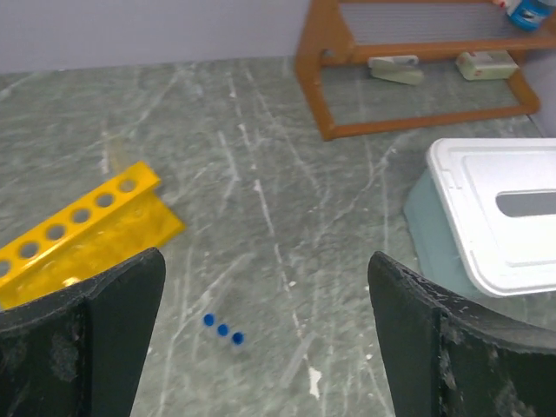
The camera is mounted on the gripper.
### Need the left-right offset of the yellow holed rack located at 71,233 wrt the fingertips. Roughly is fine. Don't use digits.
twenty-three centimetres left

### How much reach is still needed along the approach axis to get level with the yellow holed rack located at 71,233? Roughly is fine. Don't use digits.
seventeen centimetres

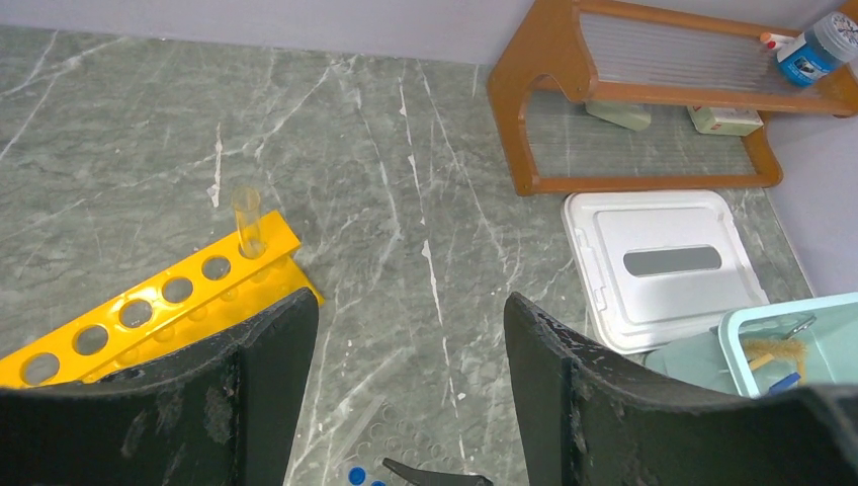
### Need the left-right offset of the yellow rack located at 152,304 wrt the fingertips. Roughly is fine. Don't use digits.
twenty centimetres left

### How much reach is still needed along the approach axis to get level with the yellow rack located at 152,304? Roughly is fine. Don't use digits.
nine centimetres

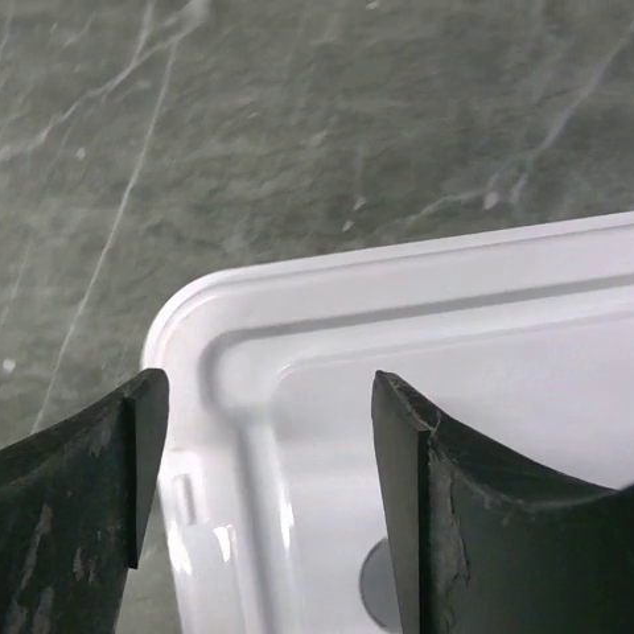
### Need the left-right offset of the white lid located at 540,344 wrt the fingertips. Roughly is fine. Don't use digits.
nine centimetres right

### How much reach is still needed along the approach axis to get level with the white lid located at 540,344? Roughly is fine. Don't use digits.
three centimetres

